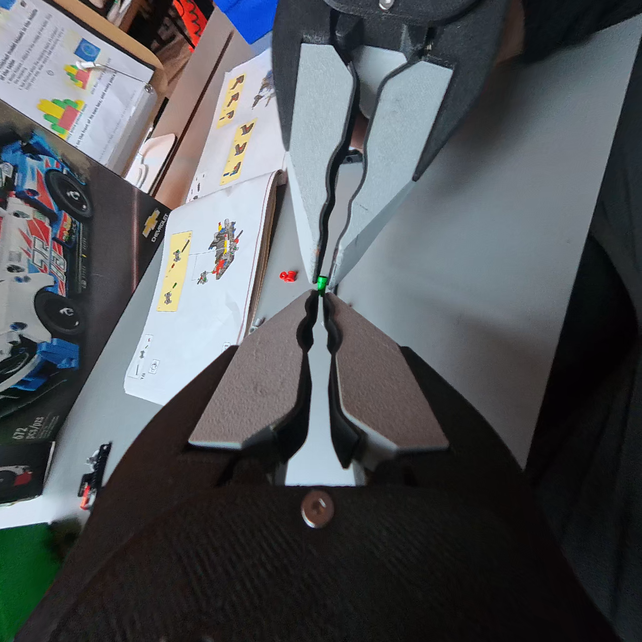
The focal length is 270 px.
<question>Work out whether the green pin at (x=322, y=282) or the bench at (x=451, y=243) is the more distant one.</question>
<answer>the bench</answer>
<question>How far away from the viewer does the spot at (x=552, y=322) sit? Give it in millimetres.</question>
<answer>approx. 142 millimetres</answer>
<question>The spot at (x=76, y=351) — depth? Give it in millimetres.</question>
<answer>approx. 378 millimetres</answer>
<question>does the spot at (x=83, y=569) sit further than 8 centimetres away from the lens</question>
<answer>no</answer>
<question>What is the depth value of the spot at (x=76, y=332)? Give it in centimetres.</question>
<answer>approx. 37 centimetres</answer>
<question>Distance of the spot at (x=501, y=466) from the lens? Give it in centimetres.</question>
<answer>approx. 6 centimetres</answer>
